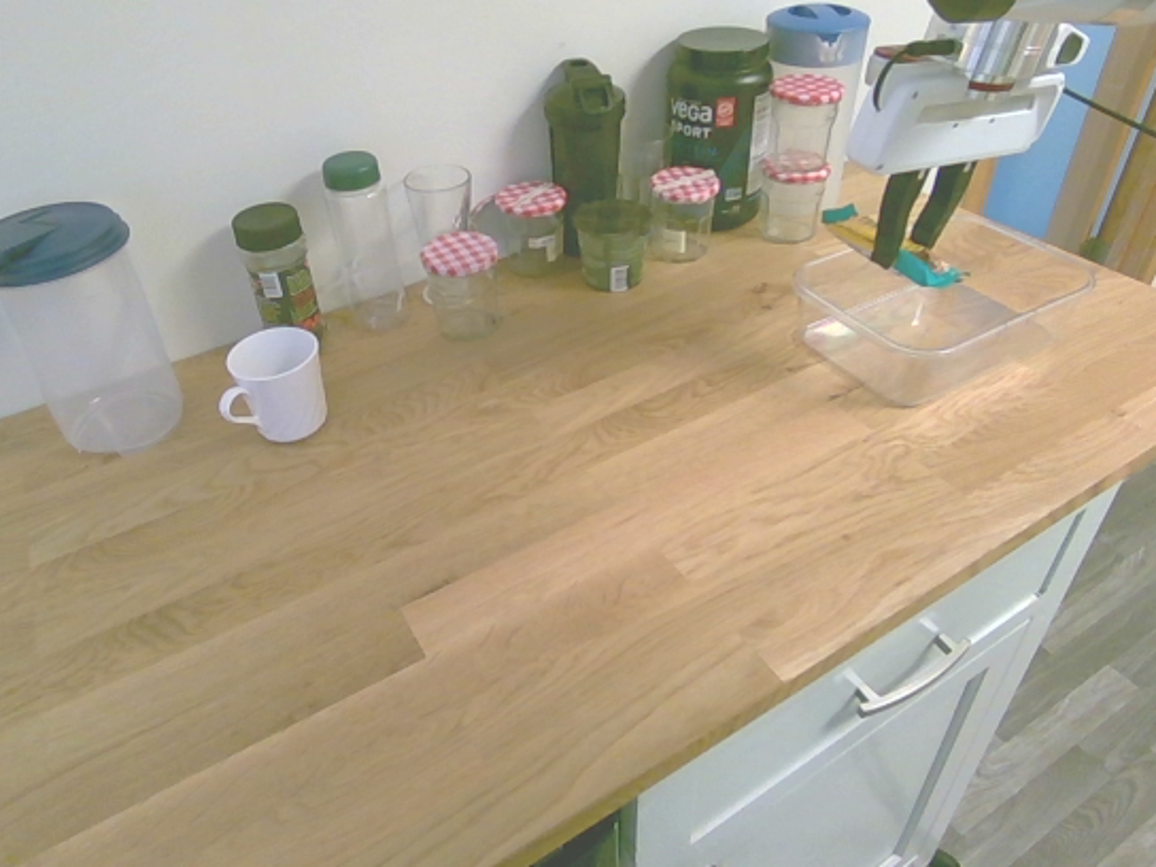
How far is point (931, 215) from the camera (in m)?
0.720
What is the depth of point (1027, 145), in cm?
70.2
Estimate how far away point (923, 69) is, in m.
0.610
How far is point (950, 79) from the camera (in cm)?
61.2
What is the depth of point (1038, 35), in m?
0.589
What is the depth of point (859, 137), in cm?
63.1
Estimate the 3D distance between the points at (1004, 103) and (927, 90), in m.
0.102
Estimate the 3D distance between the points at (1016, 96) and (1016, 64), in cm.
7.3
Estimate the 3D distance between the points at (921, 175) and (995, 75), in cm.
8.9
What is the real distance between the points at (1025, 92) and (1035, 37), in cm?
8.5
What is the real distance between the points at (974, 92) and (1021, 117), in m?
0.084
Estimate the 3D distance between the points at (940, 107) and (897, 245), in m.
0.122
